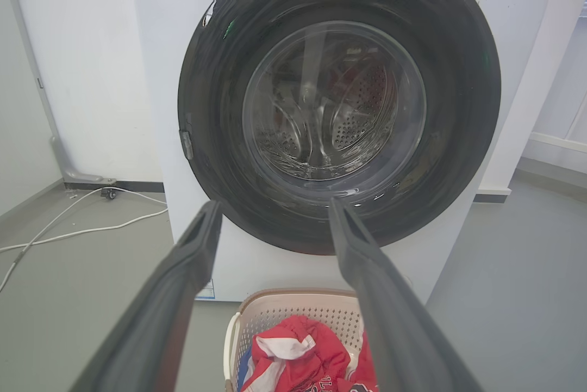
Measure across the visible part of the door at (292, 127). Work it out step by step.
Real size ≈ 48.6 cm
Endpoints: (179, 127), (493, 127)
Size in pixels = 493 − 179 = 314 px
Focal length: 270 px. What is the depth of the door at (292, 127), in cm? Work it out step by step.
Depth = focal length × real size / size in pixels = 270 × 48.6 / 314 = 41.8 cm
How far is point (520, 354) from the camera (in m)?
0.593
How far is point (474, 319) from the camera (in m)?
0.679
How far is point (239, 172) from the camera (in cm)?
47.1
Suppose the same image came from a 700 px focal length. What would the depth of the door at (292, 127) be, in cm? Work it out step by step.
Depth = focal length × real size / size in pixels = 700 × 48.6 / 314 = 108.3 cm
